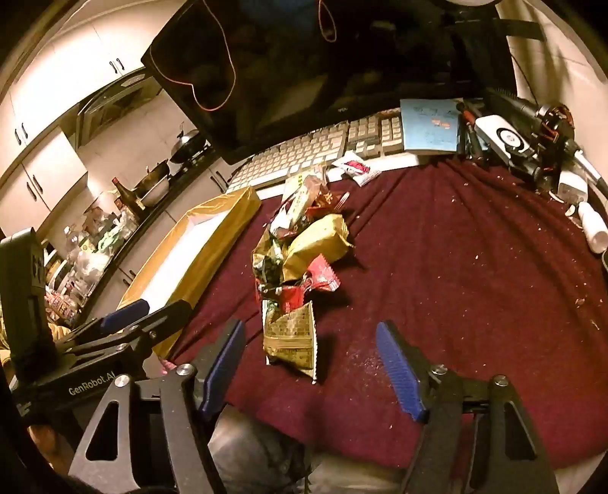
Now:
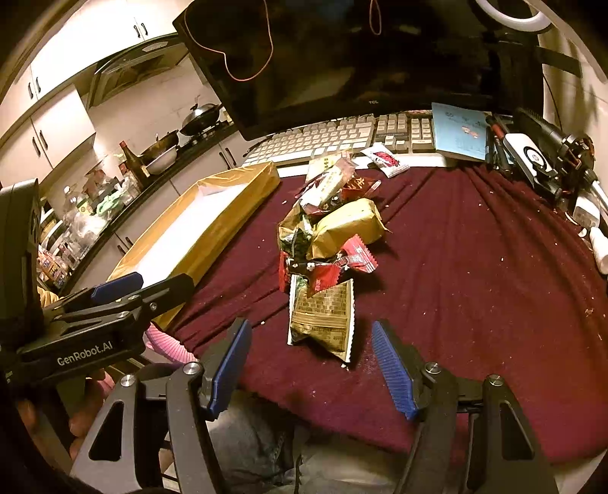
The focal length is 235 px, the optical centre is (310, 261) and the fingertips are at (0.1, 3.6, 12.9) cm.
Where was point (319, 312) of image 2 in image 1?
[282, 335]
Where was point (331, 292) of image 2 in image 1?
[294, 315]
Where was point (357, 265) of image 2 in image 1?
[321, 285]
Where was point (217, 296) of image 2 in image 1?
[207, 323]
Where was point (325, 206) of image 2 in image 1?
[295, 228]
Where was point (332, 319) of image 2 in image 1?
[296, 341]
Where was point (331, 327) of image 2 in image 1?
[296, 348]
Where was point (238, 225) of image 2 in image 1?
[224, 252]
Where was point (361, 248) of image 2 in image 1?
[325, 267]
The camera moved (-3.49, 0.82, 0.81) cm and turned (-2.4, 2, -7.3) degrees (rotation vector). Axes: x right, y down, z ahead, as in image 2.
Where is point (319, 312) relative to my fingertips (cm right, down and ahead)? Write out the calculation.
Match in image 1: (282, 335)
Lens distortion: small
Corrected for the turn = (282, 335) rotated by (2.4, -2, 7.3) degrees = (266, 320)
Parallax in x = 266 - 319 = -53 px
Pixels from centre = 266 - 310 = -44 px
Depth = (focal length * move right - pixels from centre * move ahead) / parallax = (235 * (-3.49) - (-44) * 0.81) / (-53) = (-820.15 - (-35.64)) / (-53) = -784.51 / (-53) = 14.8 cm
Right of the camera = (x - centre x) * depth / focal length = (319 - 310) * 14.8 / 235 = 0.6 cm
Down from the camera = (y - centre y) * depth / focal length = (312 - 261) * 14.8 / 235 = 3.2 cm
Offset = (right, down, depth) - fingertips = (0.6, 3.2, 14.8) - (0.1, 3.6, 12.9) = (0.5, -0.4, 1.9) cm
Is that point where the fingertips would close? no
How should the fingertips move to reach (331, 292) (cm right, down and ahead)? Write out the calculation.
Match in image 1: (294, 315)
Lens distortion: small
Corrected for the turn = (294, 315) rotated by (2.4, -2, 7.3) degrees = (280, 302)
Parallax in x = 280 - 331 = -51 px
Pixels from centre = 280 - 310 = -30 px
Depth = (focal length * move right - pixels from centre * move ahead) / parallax = (235 * (-3.49) - (-30) * 0.81) / (-51) = (-820.15 - (-24.3)) / (-51) = -795.85 / (-51) = 15.6 cm
Right of the camera = (x - centre x) * depth / focal length = (331 - 310) * 15.6 / 235 = 1.4 cm
Down from the camera = (y - centre y) * depth / focal length = (292 - 261) * 15.6 / 235 = 2.1 cm
Offset = (right, down, depth) - fingertips = (1.4, 2.1, 15.6) - (0.1, 3.6, 12.9) = (1.3, -1.5, 2.7) cm
Is that point where the fingertips would close? no
